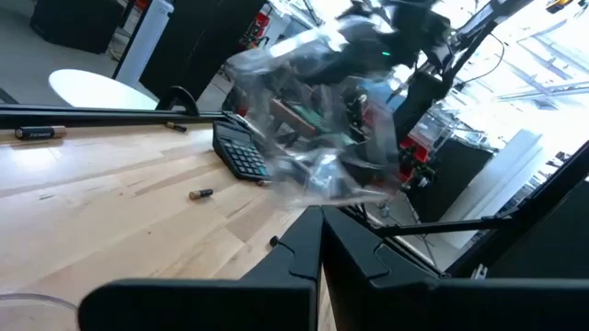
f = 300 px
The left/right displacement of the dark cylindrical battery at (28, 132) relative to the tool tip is 12.2 in left.
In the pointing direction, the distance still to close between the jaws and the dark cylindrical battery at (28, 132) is 8.9 in.
